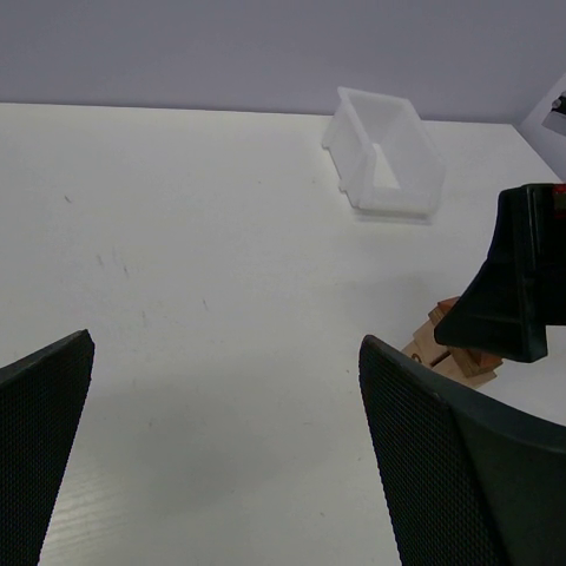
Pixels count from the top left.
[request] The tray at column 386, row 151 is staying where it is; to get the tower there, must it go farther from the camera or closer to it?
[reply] Farther
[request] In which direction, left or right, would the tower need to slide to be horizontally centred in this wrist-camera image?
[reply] Left
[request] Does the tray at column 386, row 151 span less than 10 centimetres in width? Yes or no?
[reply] No
